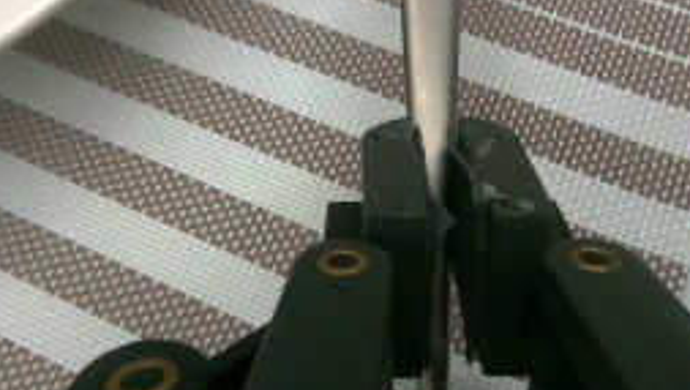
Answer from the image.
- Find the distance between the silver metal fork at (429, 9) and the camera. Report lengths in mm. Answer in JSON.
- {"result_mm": 96}
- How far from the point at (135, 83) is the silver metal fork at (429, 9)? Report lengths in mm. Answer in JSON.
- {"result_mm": 77}
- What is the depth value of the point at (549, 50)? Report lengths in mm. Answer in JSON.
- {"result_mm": 134}
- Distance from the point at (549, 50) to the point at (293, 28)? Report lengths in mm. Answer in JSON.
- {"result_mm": 60}
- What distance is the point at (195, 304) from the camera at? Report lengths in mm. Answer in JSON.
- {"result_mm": 125}
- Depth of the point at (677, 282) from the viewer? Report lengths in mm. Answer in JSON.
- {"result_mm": 116}
